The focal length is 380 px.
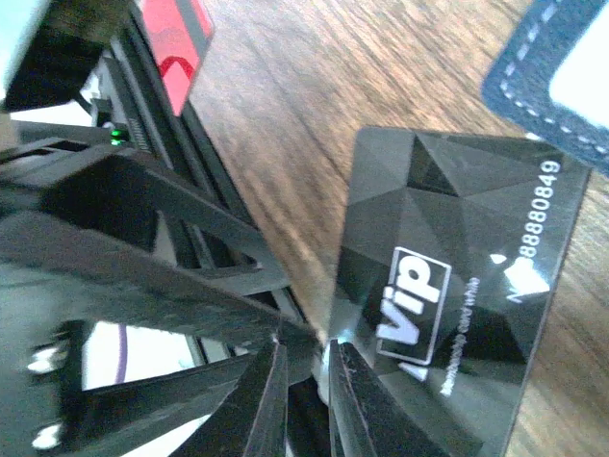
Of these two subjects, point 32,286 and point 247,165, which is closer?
point 32,286

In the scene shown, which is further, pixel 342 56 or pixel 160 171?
pixel 160 171

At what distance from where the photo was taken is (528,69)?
0.06 metres

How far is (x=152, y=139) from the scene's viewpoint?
22.6 centimetres

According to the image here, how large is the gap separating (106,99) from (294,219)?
0.22m

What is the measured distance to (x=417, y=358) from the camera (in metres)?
0.09

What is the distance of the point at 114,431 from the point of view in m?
0.09

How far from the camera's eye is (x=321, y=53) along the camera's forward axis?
110mm

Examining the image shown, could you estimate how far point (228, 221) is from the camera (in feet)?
0.47

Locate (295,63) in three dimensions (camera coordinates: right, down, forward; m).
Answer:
(-0.003, -0.053, 0.119)

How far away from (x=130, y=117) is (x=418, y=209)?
0.21m

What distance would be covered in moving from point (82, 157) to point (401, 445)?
0.12m

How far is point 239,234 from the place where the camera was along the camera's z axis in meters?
0.15

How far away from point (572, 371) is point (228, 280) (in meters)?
0.12

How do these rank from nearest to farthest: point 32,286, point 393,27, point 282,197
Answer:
point 32,286 < point 393,27 < point 282,197

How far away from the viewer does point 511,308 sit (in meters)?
0.07

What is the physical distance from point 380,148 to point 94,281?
0.234 feet

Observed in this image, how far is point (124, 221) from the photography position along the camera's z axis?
0.463 feet

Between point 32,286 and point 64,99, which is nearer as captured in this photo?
point 32,286

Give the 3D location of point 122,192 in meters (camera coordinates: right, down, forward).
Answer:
(-0.067, -0.013, 0.137)

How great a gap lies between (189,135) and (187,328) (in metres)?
0.15

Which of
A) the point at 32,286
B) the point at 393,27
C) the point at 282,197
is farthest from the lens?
the point at 282,197

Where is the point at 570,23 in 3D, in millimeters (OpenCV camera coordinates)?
(41, -31, 57)
